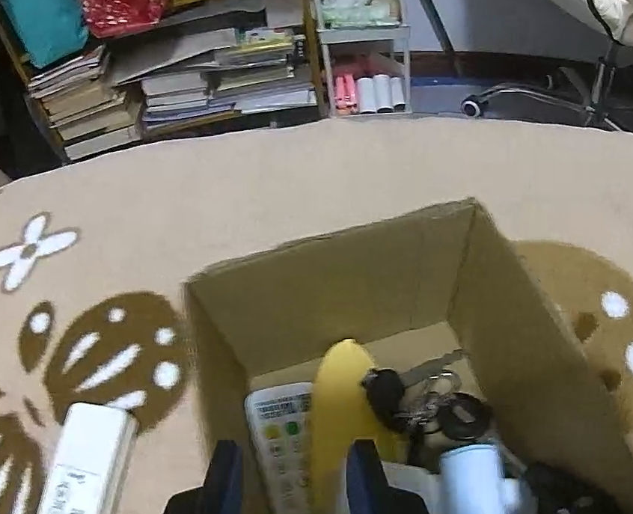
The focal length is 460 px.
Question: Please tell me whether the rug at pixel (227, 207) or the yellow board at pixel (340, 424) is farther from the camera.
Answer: rug

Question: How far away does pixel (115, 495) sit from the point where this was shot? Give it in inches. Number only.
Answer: 9.2

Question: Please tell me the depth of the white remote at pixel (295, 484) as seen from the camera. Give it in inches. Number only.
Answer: 8.5

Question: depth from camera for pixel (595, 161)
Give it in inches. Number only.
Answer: 15.6

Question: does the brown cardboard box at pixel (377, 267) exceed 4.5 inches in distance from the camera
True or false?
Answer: True

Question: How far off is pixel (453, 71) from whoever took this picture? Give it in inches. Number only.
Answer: 51.3

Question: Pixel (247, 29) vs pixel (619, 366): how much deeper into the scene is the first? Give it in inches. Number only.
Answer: 30.1

